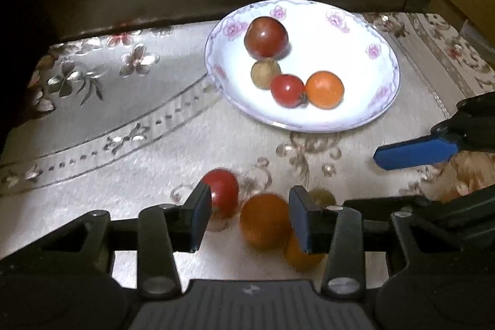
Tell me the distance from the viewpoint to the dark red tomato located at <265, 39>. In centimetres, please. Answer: The camera is 28.2 cm from the dark red tomato located at <265, 39>.
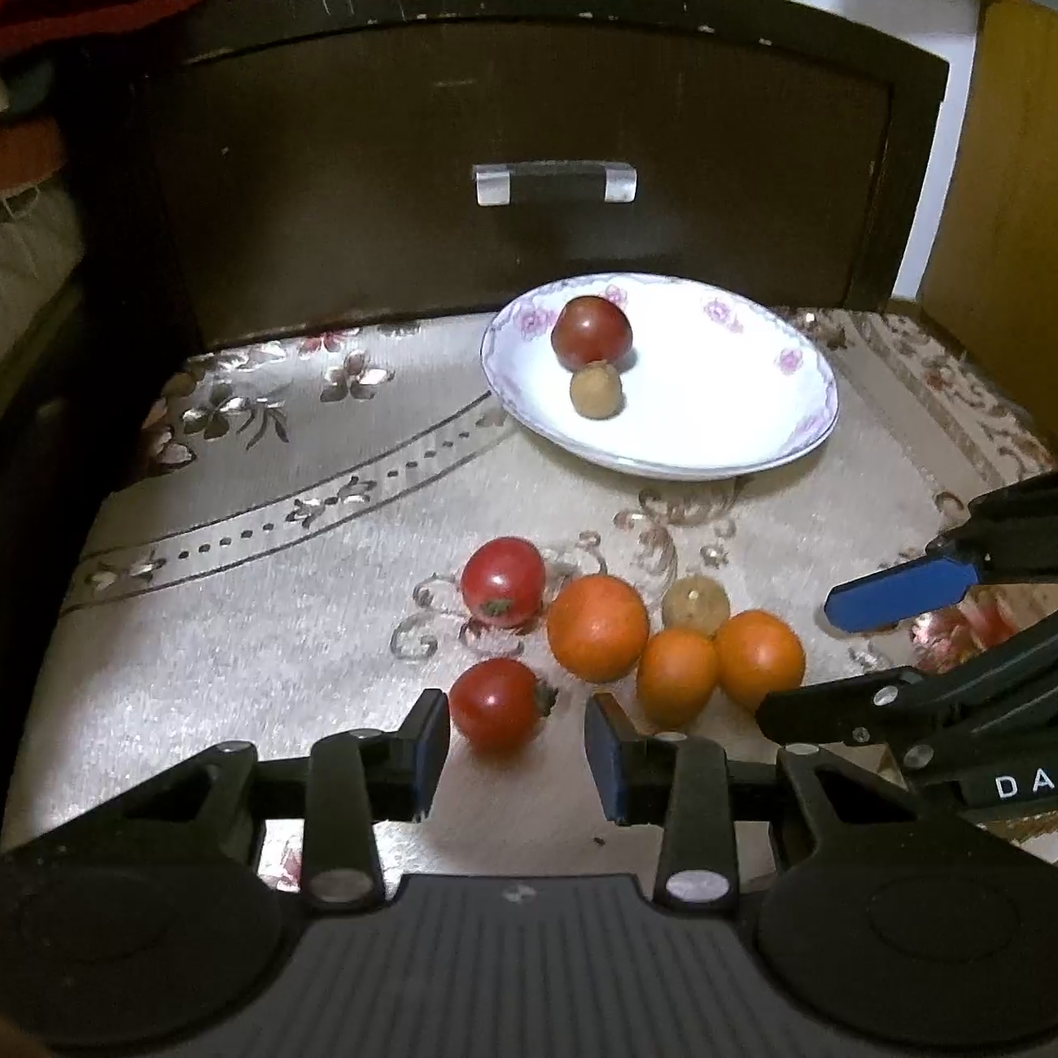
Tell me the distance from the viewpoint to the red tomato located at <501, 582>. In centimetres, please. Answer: The camera is 20.6 cm from the red tomato located at <501, 582>.
